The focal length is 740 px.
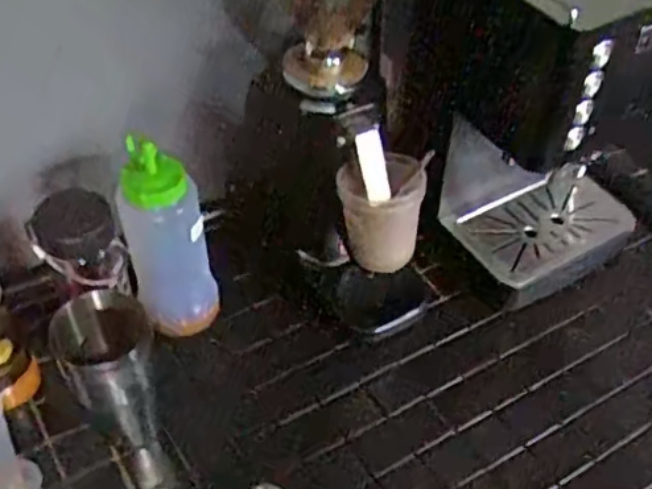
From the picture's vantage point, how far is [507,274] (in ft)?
2.836

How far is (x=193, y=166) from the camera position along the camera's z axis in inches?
32.96

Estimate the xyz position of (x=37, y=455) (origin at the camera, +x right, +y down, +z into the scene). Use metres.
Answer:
(-0.289, 0.212, 0.743)

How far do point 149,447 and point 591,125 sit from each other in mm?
537

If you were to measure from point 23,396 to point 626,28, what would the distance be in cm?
67.9

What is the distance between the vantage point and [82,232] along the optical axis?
729 millimetres

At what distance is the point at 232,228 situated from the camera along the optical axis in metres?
0.878

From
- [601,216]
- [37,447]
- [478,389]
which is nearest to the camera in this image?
[37,447]

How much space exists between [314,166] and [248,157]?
0.074 meters

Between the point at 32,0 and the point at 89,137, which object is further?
the point at 89,137

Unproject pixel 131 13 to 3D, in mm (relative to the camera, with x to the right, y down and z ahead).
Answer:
(-185, -220, 734)

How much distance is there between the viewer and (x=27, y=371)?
2.490ft

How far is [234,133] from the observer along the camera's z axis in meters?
0.794

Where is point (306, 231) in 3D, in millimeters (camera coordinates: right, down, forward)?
(-22, -15, 860)

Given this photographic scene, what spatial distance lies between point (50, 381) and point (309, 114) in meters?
0.382

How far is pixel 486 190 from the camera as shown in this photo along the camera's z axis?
3.146 feet

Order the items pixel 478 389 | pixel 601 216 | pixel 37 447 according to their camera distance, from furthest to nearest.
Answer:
pixel 601 216 > pixel 478 389 > pixel 37 447

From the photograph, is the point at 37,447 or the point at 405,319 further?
the point at 405,319

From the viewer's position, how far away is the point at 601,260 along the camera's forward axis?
2.971 ft

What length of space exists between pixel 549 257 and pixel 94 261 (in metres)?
0.513

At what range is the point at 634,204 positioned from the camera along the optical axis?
88.0 cm

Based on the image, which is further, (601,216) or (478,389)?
(601,216)

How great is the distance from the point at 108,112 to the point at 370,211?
0.310m
